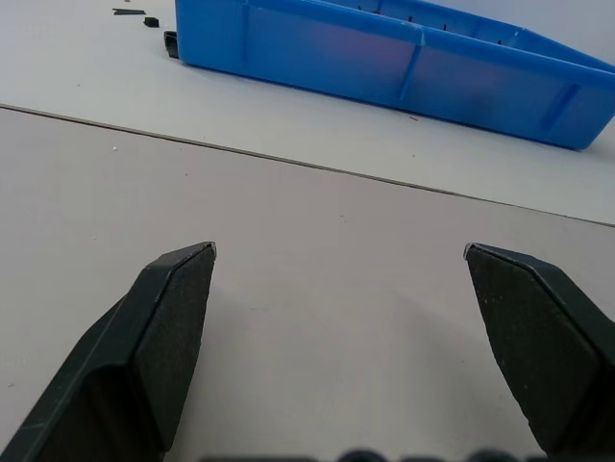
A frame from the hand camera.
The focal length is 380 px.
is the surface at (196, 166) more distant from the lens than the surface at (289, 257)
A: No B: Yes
B

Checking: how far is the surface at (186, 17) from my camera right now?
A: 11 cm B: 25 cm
B

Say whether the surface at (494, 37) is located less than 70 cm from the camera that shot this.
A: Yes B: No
A

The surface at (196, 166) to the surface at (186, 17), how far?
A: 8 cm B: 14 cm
B

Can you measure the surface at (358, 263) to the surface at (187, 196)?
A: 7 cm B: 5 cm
A

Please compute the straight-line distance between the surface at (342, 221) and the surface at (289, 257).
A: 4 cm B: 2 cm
A

